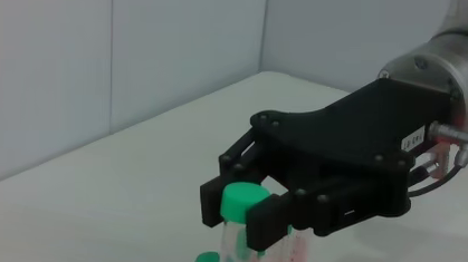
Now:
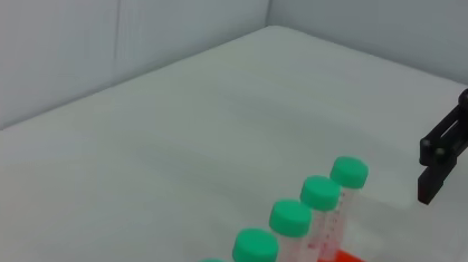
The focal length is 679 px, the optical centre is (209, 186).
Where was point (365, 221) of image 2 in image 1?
[342, 247]
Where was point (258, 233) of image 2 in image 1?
[213, 255]
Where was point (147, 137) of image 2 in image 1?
[138, 181]
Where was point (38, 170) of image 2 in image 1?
[35, 215]
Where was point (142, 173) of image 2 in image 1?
[132, 213]
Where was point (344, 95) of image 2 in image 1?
hidden
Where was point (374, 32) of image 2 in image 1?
[356, 72]
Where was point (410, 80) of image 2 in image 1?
hidden
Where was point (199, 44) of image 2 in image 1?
[189, 92]
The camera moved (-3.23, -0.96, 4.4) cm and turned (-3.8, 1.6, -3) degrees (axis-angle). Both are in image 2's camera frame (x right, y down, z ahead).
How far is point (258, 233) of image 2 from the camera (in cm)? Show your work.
Match in image 1: (213, 255)
Lens distortion: small
Corrected for the turn = (213, 255) rotated by (3.8, -1.6, 3) degrees = (192, 209)
Shift in x = 192 - 258 = -66 px
Pixels from centre = 192 - 209 = -17 px
Depth = (focal length * move right - pixels from centre * move ahead) / shift = (679 * (-3.23) - (-17) * 4.4) / (-66) = (-2193.17 - (-74.8)) / (-66) = -2118.37 / (-66) = 32.1 cm
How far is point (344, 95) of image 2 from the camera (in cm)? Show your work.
Match in image 1: hidden, so can't triangulate
Depth ≈ 82.1 cm
